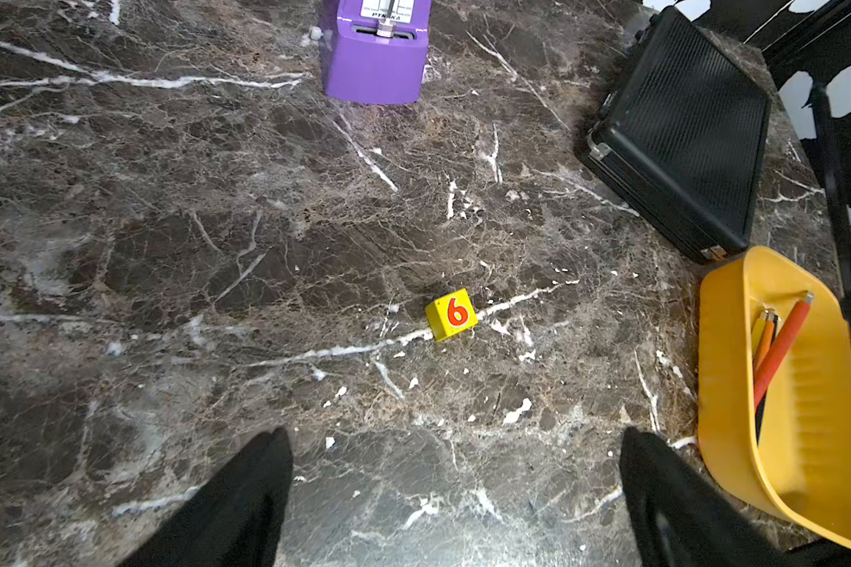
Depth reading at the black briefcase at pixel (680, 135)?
17.3 inches
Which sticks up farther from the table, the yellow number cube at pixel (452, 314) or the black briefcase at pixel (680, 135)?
the black briefcase
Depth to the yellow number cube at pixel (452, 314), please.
11.7 inches
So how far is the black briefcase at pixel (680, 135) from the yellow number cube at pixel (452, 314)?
13.1 inches
